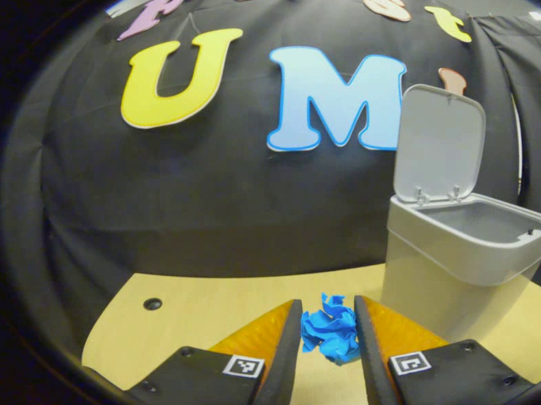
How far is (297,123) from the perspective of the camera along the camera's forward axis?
1.623 feet

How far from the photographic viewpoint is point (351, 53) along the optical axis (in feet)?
1.463

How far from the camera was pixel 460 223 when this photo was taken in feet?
0.992

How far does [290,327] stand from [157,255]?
0.603 m

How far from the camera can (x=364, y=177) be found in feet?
1.713

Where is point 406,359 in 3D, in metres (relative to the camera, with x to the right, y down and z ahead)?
(0.046, 0.070, 0.051)

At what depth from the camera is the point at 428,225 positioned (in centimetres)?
19.4

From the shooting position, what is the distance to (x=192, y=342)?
35.5 cm

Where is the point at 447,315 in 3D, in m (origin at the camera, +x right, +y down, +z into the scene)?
(0.189, 0.152, 0.156)

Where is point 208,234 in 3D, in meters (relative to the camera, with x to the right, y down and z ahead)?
(-0.168, 0.094, 0.562)

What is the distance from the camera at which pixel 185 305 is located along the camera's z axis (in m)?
0.475

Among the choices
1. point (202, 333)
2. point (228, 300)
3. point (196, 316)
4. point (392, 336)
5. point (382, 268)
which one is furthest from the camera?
point (382, 268)

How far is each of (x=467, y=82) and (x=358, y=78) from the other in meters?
0.473

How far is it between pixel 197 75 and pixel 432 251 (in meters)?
0.644

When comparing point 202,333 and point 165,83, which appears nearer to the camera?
point 202,333

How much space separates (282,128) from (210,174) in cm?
21.4

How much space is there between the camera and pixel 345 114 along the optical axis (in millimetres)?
487

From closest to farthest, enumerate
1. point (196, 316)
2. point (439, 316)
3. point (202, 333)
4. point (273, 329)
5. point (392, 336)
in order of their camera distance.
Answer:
1. point (392, 336)
2. point (273, 329)
3. point (439, 316)
4. point (202, 333)
5. point (196, 316)

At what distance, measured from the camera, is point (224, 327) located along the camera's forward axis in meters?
0.403

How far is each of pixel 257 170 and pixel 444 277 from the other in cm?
45.3

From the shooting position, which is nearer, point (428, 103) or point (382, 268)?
point (428, 103)

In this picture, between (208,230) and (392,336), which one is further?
(208,230)

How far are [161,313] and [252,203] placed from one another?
406 millimetres
